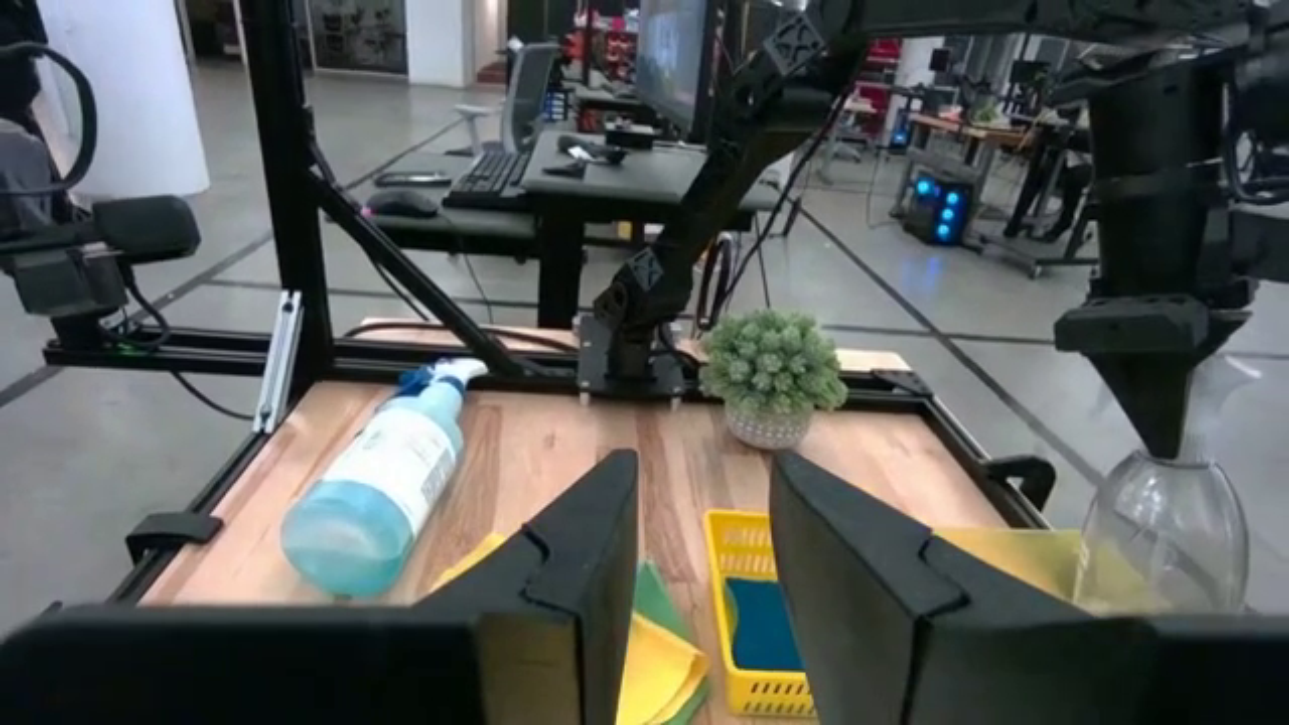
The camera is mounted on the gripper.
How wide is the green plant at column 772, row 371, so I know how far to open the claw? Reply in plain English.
It's about 132 mm across.
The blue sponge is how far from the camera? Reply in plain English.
I'd say 476 mm.
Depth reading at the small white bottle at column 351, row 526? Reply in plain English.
Approximately 454 mm.
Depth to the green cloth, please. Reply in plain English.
The green cloth sits about 488 mm away.
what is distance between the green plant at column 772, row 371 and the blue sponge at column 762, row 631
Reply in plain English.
Just about 254 mm.
